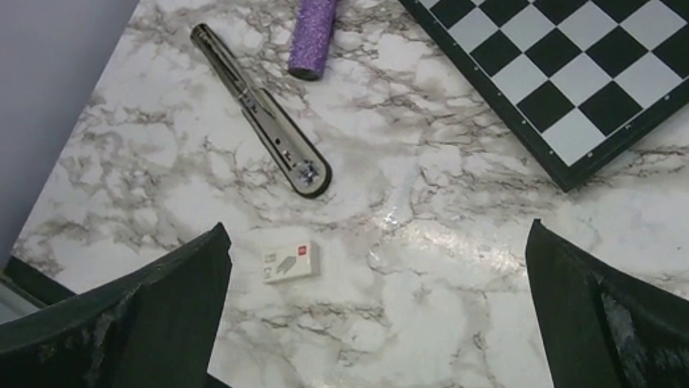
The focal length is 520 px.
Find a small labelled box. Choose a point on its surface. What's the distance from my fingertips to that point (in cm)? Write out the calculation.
Where the fingertips would meet: pixel (376, 243), depth ≈ 14.9 cm
Small labelled box: pixel (283, 263), depth ≈ 48.6 cm
Forward = object depth - fingertip depth = 48.6 - 14.9 = 33.7 cm
Right of the fingertips ≈ -10.0 cm
Down from the fingertips ≈ 6.4 cm
Total distance = √(forward² + right² + down²) = √(33.7² + (-10.0)² + 6.4²) = 35.7 cm
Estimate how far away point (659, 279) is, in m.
0.37
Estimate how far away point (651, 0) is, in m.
0.42
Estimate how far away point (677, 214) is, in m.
0.38
